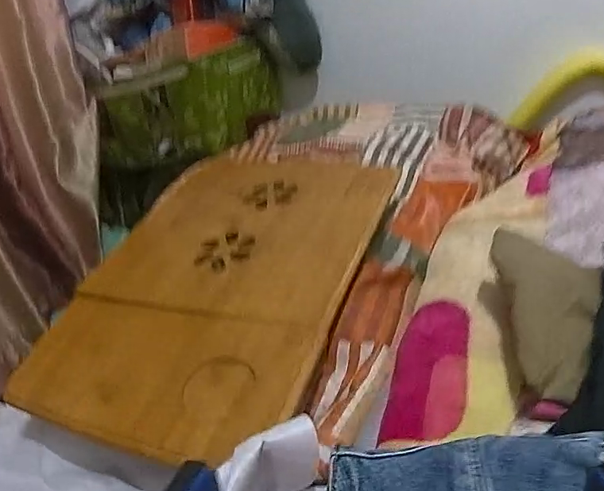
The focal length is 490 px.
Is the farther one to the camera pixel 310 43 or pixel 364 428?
pixel 310 43

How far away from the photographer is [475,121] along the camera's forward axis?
0.83 meters

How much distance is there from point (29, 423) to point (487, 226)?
1.890ft

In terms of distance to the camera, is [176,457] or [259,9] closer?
[176,457]

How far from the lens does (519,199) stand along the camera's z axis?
0.55 meters

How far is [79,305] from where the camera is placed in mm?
517

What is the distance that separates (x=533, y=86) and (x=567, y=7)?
270mm

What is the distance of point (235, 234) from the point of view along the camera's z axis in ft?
1.89

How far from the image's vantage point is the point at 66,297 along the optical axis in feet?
4.33

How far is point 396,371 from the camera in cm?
33.1

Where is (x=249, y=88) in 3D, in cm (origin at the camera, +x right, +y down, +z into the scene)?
(-16.4, -46.0, 137.8)

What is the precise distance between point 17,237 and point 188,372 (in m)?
1.05

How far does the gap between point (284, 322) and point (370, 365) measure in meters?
0.09

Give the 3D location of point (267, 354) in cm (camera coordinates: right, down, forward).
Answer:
(-3.0, 9.1, 40.5)

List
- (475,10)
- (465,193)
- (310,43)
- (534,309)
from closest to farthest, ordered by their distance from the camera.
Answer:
(534,309) → (465,193) → (475,10) → (310,43)

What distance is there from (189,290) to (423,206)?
382mm

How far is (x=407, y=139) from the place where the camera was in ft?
2.72

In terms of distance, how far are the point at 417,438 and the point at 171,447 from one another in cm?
19.2

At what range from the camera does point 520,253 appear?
345mm

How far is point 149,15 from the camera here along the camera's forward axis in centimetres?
129.9

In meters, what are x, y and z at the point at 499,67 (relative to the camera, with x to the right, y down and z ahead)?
(0.548, -0.547, 1.295)

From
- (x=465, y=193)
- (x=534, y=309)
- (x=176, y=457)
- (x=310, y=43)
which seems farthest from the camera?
(x=310, y=43)

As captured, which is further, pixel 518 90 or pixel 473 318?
pixel 518 90
